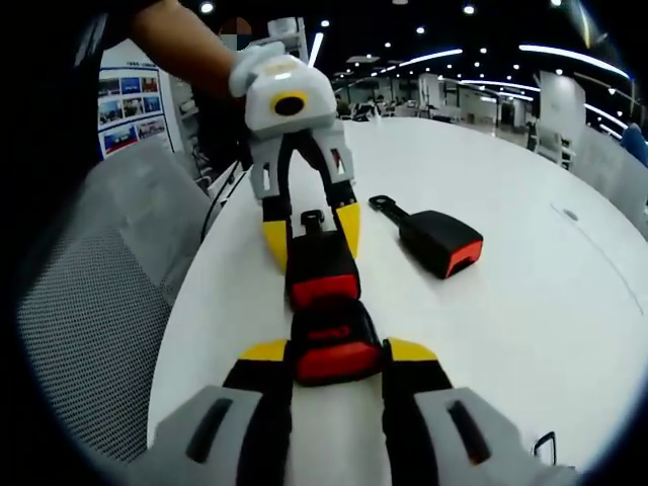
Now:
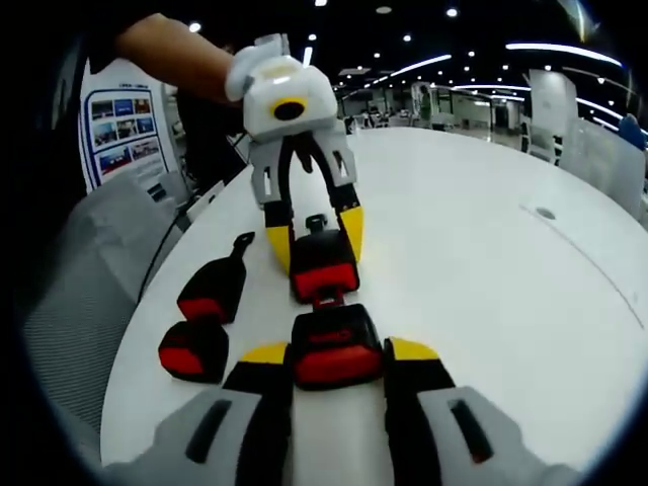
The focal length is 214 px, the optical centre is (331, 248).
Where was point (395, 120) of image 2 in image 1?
[401, 110]
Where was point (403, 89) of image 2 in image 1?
[410, 79]
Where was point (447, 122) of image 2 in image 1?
[453, 115]
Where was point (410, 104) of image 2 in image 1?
[417, 95]
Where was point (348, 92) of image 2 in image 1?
[354, 80]
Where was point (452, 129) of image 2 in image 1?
[458, 122]
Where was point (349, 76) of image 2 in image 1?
[357, 64]
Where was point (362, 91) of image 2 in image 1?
[369, 80]
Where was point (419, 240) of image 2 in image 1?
[486, 227]
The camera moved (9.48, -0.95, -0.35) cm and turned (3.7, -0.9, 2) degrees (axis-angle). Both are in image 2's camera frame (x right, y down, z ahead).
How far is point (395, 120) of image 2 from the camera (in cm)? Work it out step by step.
Same point in image 1: (401, 110)
Lens distortion: too large to triangulate
Depth ≈ 447.8 cm
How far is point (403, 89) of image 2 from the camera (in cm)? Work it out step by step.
Same point in image 1: (410, 79)
Lens distortion: too large to triangulate
Depth ≈ 460.6 cm
